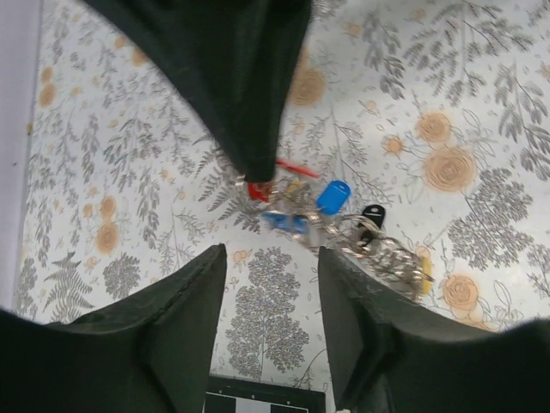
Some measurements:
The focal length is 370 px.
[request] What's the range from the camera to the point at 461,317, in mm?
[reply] 300
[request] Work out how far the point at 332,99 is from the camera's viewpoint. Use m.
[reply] 0.385
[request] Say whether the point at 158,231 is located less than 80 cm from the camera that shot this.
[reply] yes
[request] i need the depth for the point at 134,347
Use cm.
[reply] 6.0
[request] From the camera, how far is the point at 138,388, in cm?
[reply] 6.2
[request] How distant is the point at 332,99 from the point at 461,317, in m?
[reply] 0.238
